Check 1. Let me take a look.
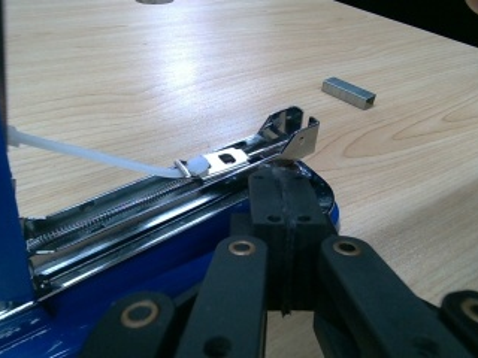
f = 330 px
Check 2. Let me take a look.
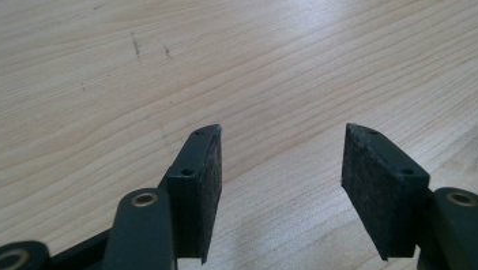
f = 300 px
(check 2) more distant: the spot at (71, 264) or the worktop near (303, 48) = the worktop near (303, 48)
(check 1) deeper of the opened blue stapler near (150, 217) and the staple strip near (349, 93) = the staple strip
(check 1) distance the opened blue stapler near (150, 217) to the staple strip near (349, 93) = 17.1 centimetres
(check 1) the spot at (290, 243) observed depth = 7.7 centimetres
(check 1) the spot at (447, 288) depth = 11.3 centimetres
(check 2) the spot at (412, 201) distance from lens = 6.8 centimetres
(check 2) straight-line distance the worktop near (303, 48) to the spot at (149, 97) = 11.0 centimetres
